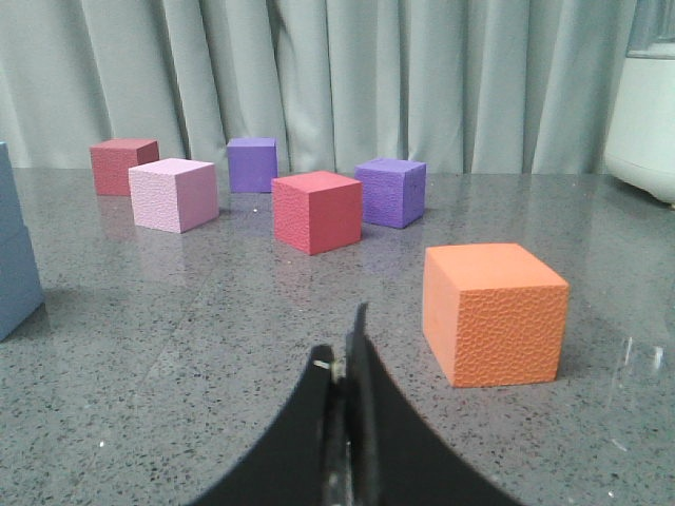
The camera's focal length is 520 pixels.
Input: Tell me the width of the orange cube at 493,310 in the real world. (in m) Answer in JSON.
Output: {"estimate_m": 0.084}
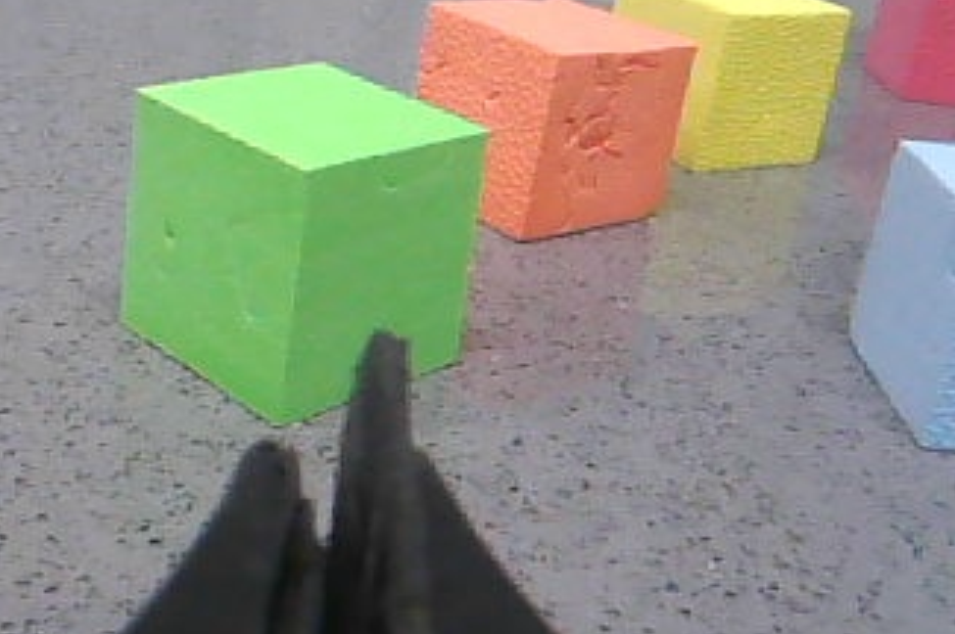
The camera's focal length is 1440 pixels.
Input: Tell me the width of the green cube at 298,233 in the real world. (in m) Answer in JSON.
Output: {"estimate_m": 0.083}
